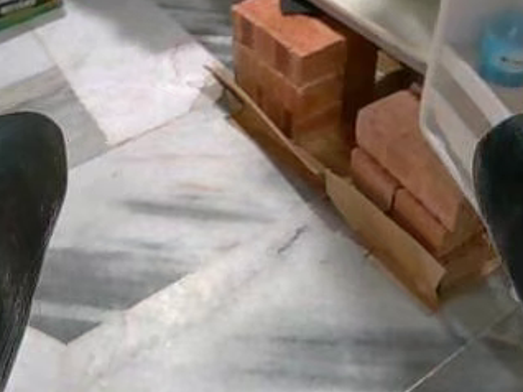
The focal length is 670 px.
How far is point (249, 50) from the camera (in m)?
1.144
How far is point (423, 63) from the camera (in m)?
0.927
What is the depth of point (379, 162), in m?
0.923
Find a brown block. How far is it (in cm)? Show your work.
Pixel: (369, 177)
Edges: (350, 160), (392, 199)
Span in pixels = √((392 - 350)² + (199 - 160)²) = 57 px
True span ≈ 8.4 cm
Depth = focal length × true span / span in pixels = 670 × 8.4 / 57 = 98.7 cm
